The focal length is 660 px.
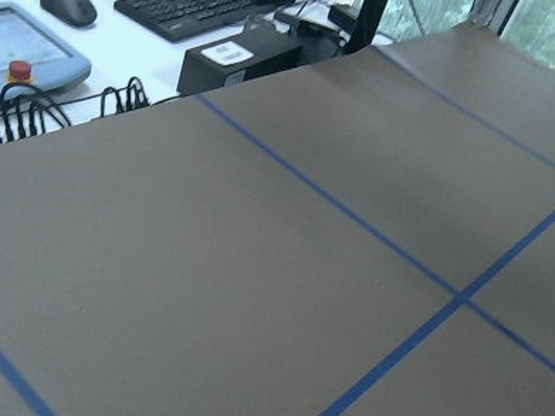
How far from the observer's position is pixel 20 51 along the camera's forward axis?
0.93 meters

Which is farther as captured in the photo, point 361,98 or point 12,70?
point 361,98

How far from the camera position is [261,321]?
553 millimetres

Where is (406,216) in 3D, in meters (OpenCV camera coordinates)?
(0.145, 0.010, 0.754)

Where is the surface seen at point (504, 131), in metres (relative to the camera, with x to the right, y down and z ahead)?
(0.342, -0.115, 1.030)

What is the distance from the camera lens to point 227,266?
23.44 inches

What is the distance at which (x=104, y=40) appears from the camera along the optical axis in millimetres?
1098

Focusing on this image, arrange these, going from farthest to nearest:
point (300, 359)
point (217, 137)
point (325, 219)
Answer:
point (217, 137) > point (325, 219) > point (300, 359)

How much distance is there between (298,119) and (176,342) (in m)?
0.43

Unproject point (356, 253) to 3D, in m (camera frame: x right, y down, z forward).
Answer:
(0.080, 0.046, 0.670)

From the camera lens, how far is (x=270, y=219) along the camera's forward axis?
671mm

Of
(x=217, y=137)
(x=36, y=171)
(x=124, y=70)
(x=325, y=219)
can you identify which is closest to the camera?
(x=36, y=171)

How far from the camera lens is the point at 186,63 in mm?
1010

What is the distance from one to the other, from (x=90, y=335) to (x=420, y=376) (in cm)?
27.7

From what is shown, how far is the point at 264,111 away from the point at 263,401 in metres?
0.45

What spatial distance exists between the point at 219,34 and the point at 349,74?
0.32 metres

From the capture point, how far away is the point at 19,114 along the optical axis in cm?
74.9

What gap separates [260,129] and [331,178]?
0.358 feet

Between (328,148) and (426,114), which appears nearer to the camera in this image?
(328,148)

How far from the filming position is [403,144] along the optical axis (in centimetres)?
89.6

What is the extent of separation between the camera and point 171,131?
747mm

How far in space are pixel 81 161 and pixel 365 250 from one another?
30.0 cm

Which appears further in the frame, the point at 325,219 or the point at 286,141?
the point at 286,141
